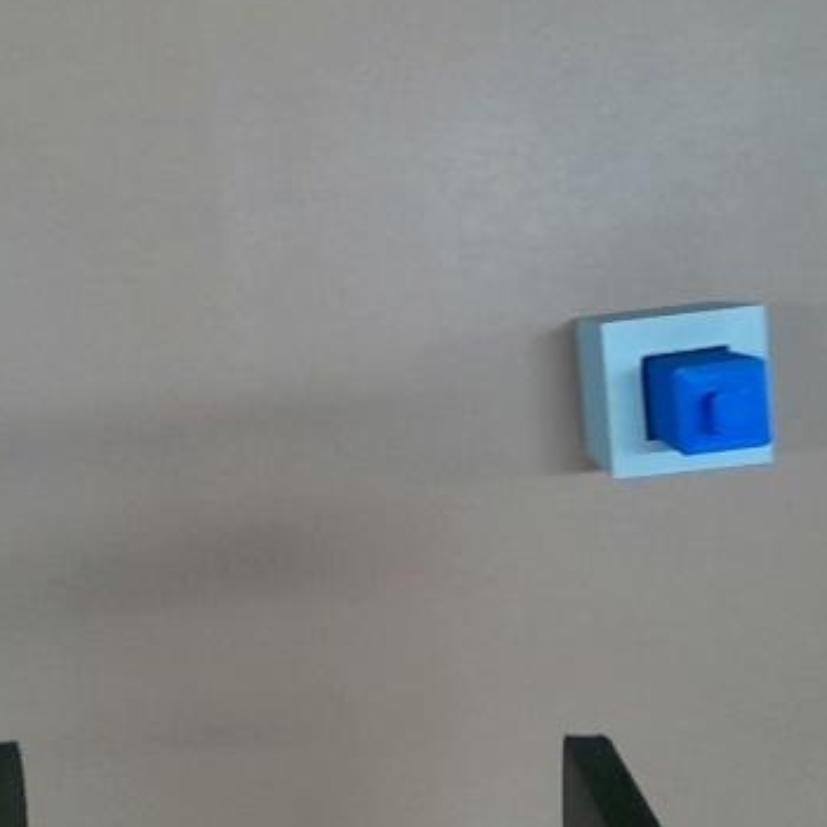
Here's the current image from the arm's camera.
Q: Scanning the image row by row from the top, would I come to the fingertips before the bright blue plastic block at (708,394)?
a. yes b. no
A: b.
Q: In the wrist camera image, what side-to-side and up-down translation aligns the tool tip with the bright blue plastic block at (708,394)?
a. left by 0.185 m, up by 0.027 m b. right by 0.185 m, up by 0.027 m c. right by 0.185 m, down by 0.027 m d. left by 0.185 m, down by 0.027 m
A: b.
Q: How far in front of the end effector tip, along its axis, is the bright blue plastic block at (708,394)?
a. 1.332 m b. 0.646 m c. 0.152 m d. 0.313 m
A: d.
